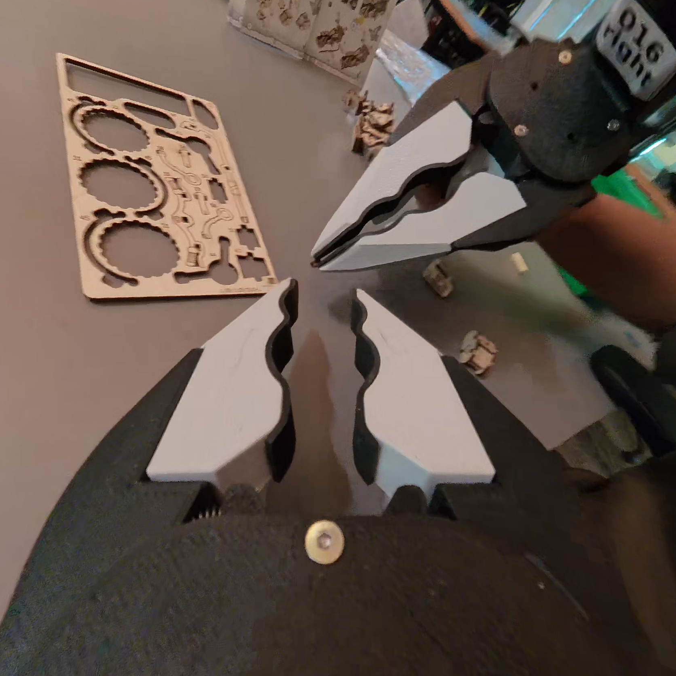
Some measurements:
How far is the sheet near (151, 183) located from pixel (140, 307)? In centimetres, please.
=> 7.9
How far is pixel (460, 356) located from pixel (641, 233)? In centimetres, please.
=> 17.2
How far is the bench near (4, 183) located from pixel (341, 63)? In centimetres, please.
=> 38.2
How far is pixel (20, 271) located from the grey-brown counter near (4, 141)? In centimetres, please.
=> 7.2
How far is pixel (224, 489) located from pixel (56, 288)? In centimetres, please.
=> 12.2
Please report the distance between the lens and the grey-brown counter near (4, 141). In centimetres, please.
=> 14.1
